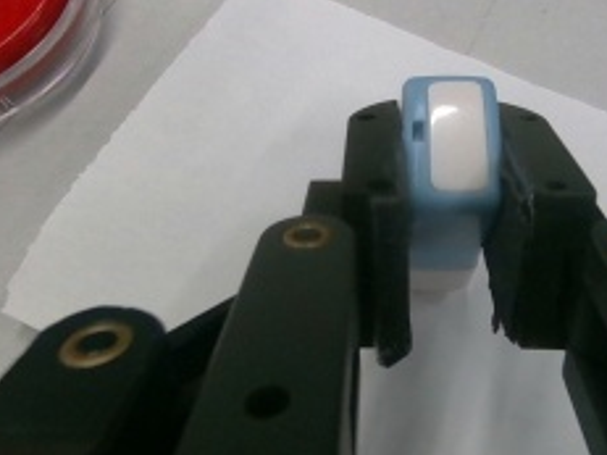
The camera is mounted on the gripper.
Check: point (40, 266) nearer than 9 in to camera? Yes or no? Yes
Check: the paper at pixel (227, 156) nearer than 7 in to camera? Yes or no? Yes
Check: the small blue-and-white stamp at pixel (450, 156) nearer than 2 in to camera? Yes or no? No
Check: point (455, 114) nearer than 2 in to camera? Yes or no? No
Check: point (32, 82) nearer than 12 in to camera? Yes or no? Yes
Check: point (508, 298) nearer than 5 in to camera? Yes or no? Yes
